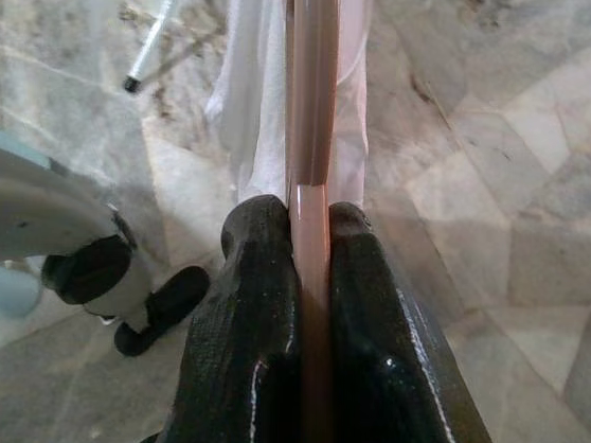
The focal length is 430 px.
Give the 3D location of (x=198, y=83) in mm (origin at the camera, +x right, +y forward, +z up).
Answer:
(-215, 942, 306)

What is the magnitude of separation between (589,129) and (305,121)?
1.030m

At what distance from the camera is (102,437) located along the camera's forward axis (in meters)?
0.692

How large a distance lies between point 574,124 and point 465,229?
34.7cm

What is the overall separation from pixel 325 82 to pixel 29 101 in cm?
108.8

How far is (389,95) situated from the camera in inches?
36.34

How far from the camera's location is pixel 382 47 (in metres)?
0.968

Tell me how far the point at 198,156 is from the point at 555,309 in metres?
0.731

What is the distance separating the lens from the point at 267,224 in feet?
0.255

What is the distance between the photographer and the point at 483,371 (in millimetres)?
732

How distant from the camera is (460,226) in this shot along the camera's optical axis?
0.818m

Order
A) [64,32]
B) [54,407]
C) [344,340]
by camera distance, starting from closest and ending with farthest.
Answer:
[344,340], [54,407], [64,32]

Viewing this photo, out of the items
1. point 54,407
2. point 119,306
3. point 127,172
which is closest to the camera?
point 119,306

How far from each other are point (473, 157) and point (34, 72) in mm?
993

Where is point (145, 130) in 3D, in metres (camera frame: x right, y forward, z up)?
(-0.317, 0.902, 0.192)

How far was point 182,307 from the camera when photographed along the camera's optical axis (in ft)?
2.436

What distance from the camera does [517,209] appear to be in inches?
32.61

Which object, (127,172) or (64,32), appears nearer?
(127,172)

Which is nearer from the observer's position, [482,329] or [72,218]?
[72,218]

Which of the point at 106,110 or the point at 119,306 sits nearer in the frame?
the point at 119,306

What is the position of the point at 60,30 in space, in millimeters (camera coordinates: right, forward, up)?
(-565, 1017, 461)

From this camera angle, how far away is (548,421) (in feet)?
2.313

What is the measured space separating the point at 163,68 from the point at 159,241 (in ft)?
1.359
